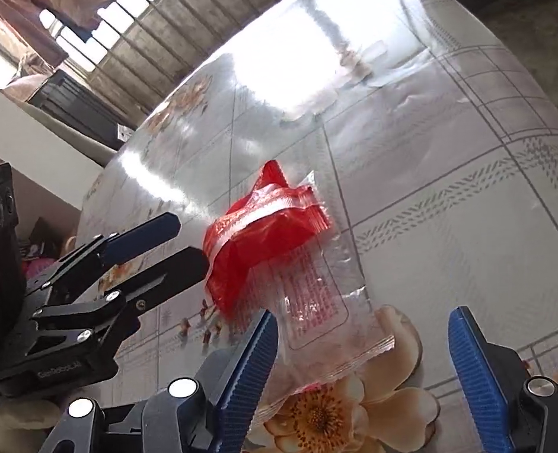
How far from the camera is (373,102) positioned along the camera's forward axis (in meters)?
0.24

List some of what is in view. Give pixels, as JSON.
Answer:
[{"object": "thin clear wrapper", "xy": [329, 310]}]

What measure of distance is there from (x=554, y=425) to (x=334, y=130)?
0.775 ft

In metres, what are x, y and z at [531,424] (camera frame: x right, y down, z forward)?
(0.052, 0.044, 0.055)

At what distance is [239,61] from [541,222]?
16.84 inches

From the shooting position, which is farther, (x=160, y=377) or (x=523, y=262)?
(x=160, y=377)

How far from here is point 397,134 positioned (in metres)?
0.21

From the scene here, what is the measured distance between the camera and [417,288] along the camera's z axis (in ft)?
0.53

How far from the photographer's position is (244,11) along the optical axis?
2119 mm

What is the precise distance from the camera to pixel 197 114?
46.3cm

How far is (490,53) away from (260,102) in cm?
22.4

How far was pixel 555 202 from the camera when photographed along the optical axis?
133mm

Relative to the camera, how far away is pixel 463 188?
0.17m

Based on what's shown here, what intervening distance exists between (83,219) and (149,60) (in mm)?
2044

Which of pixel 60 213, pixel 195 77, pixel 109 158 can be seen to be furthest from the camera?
pixel 109 158

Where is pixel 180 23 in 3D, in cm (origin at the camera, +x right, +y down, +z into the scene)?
(-74.6, -134.5, 212.8)

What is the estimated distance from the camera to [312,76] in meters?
0.31

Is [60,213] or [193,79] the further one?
[60,213]
